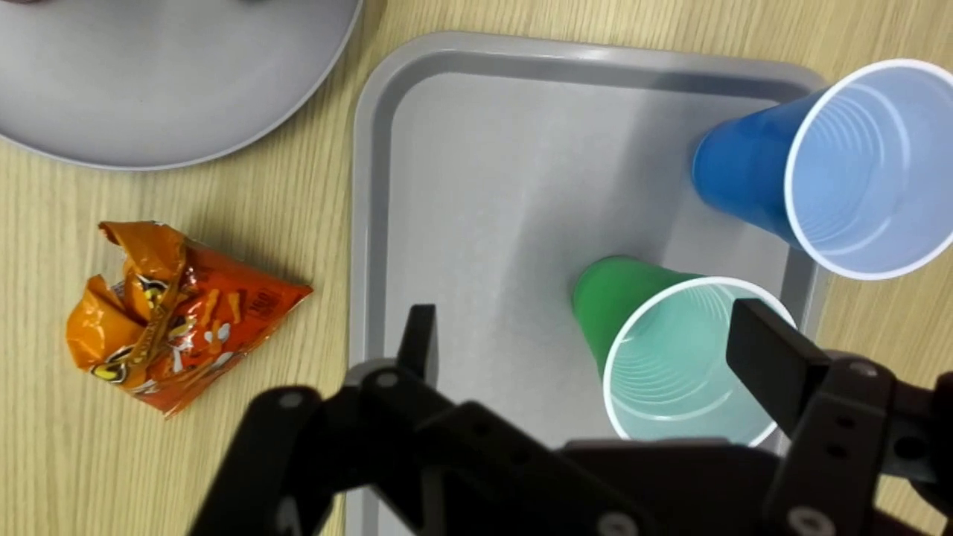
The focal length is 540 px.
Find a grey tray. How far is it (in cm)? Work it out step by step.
Position in the image: (527, 136)
Opposite edges: (352, 235), (788, 248)
Apparent size = sqrt((788 - 352)^2 + (248 - 235)^2) = 436 px
Physical size ≈ 28.4 cm
Distance from the camera = focal length * physical size / apparent size = 540 * 28.4 / 436 = 35.2 cm
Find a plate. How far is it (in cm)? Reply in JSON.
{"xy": [150, 83], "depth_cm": 30.0}
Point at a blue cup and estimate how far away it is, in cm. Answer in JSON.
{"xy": [825, 168], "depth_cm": 31.1}
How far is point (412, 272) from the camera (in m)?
0.340
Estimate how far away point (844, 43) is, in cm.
34.0
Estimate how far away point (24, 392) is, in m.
0.333
